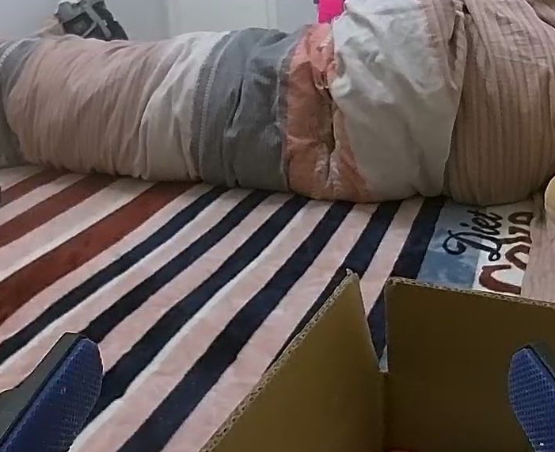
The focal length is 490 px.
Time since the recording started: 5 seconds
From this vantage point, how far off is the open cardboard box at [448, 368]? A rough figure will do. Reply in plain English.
Close to 246 millimetres.
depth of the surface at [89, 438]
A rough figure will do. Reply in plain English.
Roughly 360 millimetres.
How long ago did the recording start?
5 seconds
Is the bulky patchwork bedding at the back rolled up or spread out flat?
It is rolled up into a long bundle.
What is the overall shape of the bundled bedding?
Long and roughly cylindrical
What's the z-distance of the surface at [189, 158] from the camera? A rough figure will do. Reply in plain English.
770 millimetres from the camera.
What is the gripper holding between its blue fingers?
Nothing that can be seen
